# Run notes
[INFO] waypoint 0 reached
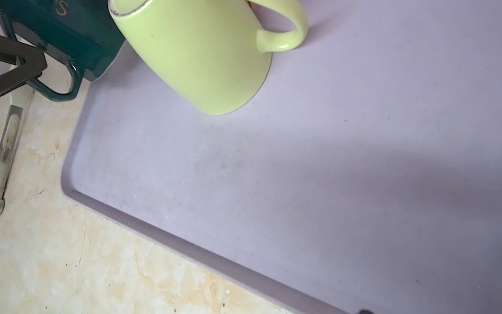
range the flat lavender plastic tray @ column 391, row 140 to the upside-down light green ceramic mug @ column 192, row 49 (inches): 5.1
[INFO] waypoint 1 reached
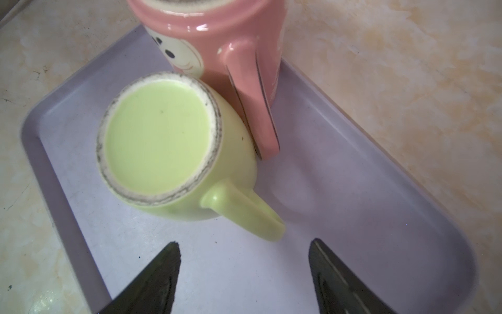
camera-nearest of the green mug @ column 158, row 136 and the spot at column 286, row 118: green mug @ column 158, row 136
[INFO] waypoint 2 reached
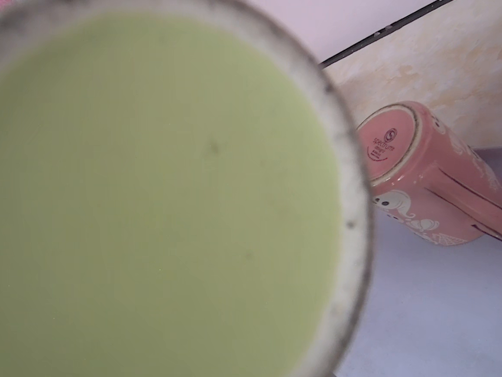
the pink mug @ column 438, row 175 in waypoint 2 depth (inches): 9.2
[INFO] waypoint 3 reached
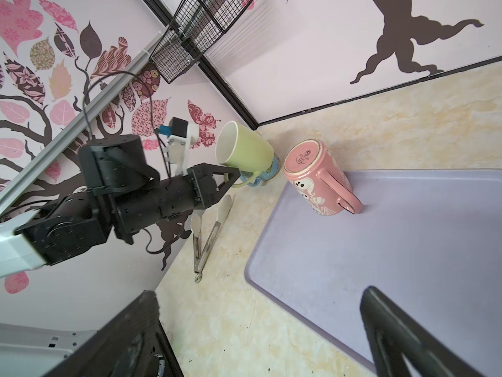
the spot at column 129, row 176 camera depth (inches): 11.3
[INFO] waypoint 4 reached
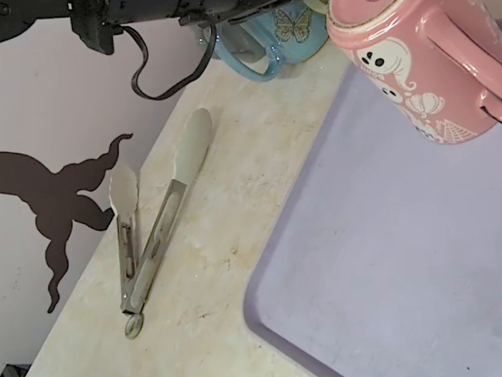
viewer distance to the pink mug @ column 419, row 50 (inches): 11.6
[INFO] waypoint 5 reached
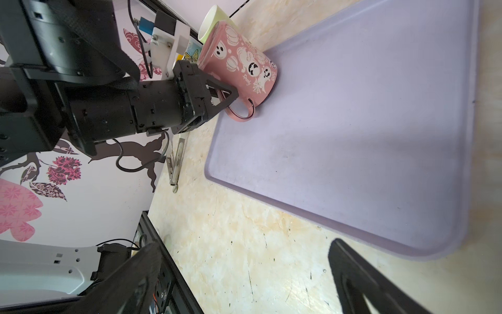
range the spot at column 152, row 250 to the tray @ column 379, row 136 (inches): 8.5
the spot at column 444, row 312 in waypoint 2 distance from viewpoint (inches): 10.7
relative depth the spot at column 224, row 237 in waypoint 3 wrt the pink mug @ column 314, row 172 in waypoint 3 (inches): 11.0
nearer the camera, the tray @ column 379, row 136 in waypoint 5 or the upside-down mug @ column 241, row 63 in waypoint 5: tray
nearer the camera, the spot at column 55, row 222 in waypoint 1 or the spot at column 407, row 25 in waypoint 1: spot at column 55, row 222 in waypoint 1
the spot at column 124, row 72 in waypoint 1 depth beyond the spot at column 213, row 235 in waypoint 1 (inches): 2.0
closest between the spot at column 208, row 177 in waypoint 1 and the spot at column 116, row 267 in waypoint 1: spot at column 208, row 177 in waypoint 1
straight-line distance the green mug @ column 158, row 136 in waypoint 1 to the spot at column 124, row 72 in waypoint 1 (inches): 7.4
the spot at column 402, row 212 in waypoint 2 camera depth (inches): 10.2
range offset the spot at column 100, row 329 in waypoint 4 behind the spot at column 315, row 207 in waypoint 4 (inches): 7.8
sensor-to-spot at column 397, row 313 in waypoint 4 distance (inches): 13.3
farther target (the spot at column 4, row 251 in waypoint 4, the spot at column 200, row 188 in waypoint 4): spot at column 4, row 251 in waypoint 4
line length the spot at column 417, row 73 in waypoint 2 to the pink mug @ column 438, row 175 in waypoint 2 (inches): 10.9
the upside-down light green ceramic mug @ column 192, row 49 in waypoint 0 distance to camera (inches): 7.3
